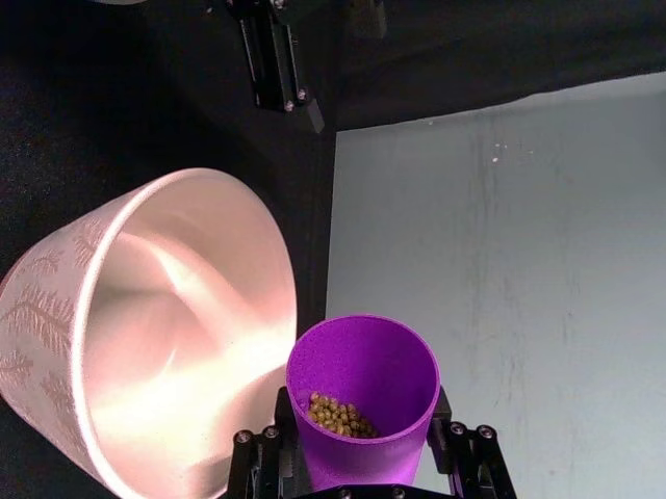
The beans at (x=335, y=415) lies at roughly 164 mm from the camera.
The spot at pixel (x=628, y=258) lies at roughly 619 mm from the camera.
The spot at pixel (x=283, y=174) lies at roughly 383 mm from the camera.
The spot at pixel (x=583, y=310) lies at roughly 626 mm from the camera.
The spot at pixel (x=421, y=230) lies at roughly 745 mm from the camera.
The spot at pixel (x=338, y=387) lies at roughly 166 mm from the camera.
